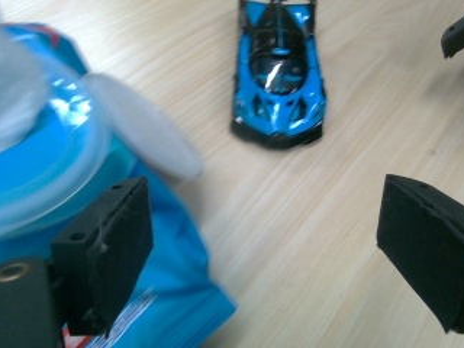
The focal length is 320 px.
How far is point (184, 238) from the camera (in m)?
0.14
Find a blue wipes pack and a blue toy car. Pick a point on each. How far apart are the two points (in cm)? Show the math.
Blue wipes pack: at (5, 197), depth ≈ 10.7 cm
Blue toy car: at (280, 97), depth ≈ 21.9 cm
Difference in the image plane ≈ 12.6 cm
Depth difference = 21.9 − 10.7 = 11.2 cm
Distance = √(difference in the image plane² + depth difference²) = √(12.6² + 11.2²) = 16.9 cm
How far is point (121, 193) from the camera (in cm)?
8.3
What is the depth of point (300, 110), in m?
0.22
